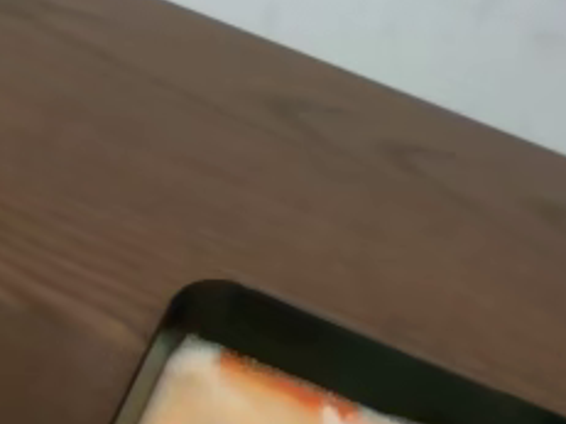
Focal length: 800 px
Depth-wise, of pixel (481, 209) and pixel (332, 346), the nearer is pixel (332, 346).
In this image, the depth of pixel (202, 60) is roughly 55 centimeters.
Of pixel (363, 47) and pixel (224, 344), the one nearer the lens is pixel (224, 344).
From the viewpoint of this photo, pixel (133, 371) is 32 centimeters away.
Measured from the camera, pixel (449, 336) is 40 centimeters away.
